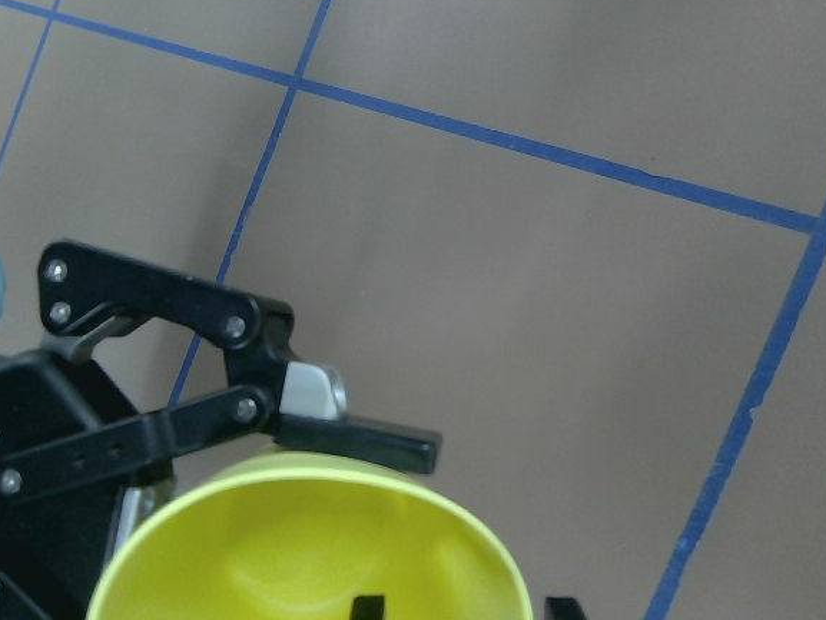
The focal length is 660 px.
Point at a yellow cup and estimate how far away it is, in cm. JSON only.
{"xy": [291, 534], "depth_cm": 19.2}
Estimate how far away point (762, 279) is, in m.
0.362
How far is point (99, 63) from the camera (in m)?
0.704
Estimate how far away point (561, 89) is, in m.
0.437
